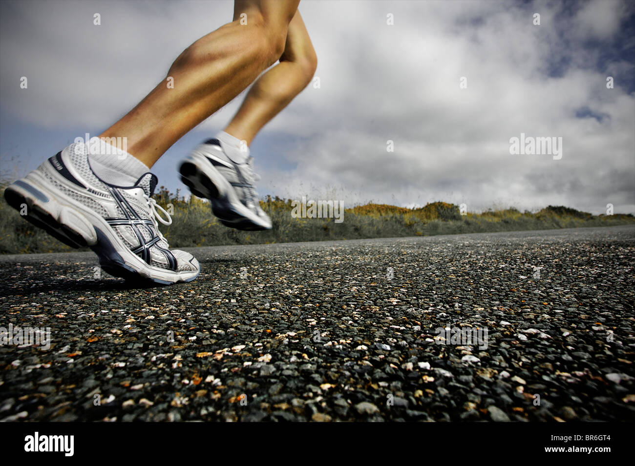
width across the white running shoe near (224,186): 0.11m
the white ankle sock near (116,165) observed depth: 0.62m
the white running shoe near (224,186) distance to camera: 0.72m
